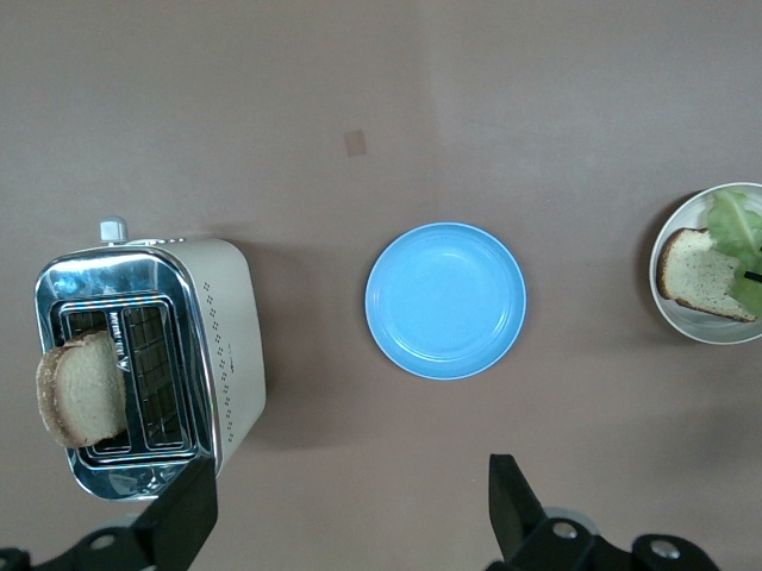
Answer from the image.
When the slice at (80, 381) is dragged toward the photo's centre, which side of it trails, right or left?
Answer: left
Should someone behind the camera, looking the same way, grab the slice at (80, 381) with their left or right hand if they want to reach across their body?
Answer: right
